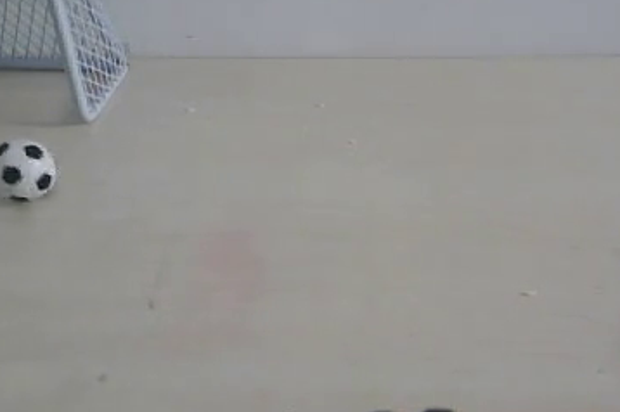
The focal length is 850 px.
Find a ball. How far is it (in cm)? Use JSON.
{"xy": [23, 168], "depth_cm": 48.3}
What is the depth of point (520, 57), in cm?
66.7
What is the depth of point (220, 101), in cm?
61.1
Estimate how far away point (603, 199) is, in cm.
49.6
